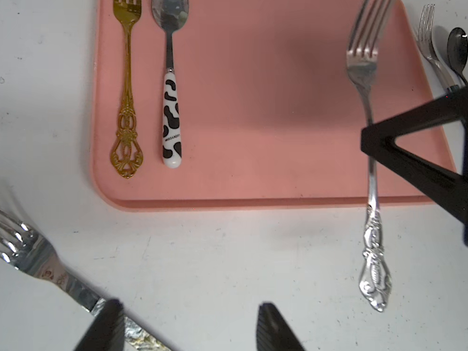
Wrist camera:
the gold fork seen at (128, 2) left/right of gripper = Left.
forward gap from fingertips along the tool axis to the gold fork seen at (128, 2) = 26.4 cm.
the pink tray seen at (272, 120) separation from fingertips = 23.9 cm.
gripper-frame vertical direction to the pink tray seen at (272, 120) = Down.
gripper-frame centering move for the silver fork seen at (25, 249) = Left by 11.8 cm; down by 8.0 cm.
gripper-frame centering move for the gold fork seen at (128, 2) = Left by 6.3 cm; up by 5.6 cm.
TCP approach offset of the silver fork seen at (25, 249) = 10.2 cm.
